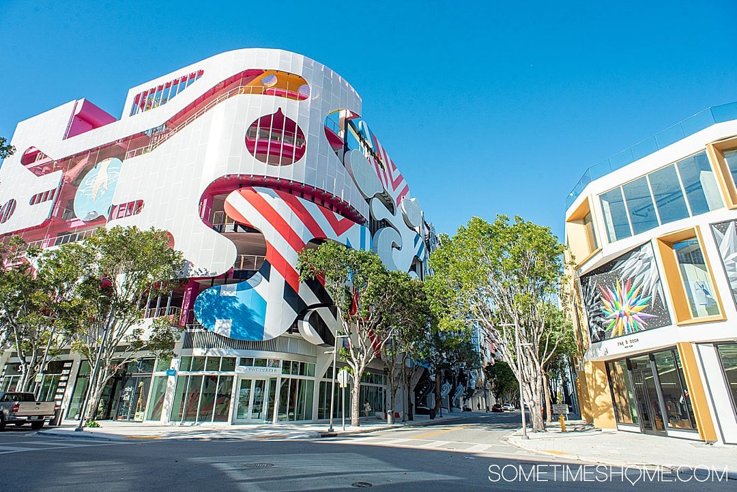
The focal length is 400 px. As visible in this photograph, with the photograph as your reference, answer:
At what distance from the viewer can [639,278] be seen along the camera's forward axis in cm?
1948

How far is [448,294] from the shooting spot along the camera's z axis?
22844 mm

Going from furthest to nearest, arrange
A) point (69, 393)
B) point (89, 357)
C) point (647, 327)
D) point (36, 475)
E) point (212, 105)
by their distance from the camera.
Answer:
point (212, 105)
point (69, 393)
point (89, 357)
point (647, 327)
point (36, 475)

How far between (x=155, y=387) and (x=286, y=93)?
25066 millimetres

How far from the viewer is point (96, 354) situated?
23703 millimetres

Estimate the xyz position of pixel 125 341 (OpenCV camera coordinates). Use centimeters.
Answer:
(-1715, 673, 2788)

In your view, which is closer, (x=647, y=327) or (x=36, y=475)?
(x=36, y=475)

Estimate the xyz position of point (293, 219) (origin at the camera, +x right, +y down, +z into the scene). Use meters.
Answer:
(-5.60, -1.99, 29.64)

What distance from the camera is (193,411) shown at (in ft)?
83.8

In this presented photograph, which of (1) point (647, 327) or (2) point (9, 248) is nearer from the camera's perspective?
(1) point (647, 327)

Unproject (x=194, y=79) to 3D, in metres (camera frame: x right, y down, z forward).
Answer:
(-16.74, -16.05, 38.12)

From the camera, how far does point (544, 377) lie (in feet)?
88.6

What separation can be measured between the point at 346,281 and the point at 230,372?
9587 mm

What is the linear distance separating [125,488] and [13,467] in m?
3.78

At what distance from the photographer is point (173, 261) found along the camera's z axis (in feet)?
86.0

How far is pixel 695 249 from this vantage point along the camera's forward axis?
17.7 m

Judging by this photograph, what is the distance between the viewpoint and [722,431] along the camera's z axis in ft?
50.2

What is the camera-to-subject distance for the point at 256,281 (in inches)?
1073

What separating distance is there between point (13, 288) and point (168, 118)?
63.2ft

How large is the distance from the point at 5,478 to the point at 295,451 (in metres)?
6.92

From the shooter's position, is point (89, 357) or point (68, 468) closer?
point (68, 468)

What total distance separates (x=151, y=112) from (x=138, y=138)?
273cm

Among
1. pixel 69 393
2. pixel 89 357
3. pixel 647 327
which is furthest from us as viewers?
pixel 69 393
